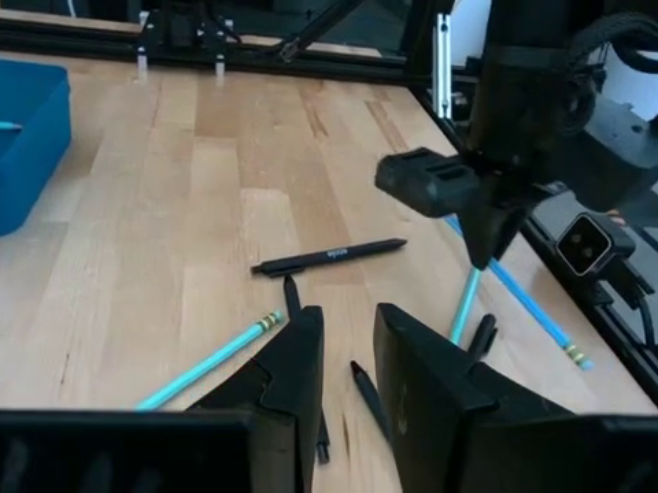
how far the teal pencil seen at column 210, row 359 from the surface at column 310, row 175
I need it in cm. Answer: approx 24.9cm
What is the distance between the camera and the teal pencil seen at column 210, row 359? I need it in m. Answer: Its depth is about 0.276m.
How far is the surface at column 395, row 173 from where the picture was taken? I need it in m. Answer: Estimated at 0.261m.
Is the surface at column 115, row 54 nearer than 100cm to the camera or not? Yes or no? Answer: Yes
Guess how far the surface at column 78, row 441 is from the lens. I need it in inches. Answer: Close to 1.3in.
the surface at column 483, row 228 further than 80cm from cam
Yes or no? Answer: No
